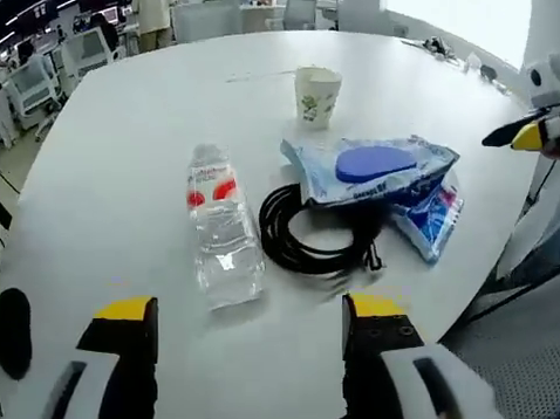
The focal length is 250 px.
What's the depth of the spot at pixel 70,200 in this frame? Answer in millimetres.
249 mm or so.
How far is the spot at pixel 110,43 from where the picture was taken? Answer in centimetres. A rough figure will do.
Maybe 163 cm.
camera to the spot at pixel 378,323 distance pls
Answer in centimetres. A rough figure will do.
Close to 8 cm.
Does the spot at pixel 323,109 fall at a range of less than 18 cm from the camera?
no
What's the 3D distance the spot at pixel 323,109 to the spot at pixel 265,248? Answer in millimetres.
Straight line: 226 mm.
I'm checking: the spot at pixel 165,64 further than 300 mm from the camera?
yes
